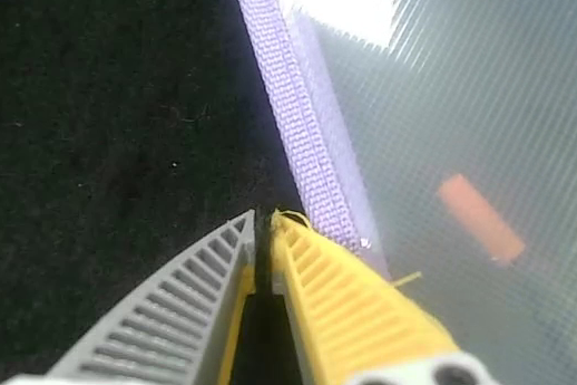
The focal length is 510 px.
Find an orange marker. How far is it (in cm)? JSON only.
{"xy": [465, 202], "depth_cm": 14.6}
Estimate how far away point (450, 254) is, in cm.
14.3
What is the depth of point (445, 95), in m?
0.15
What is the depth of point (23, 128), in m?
0.15
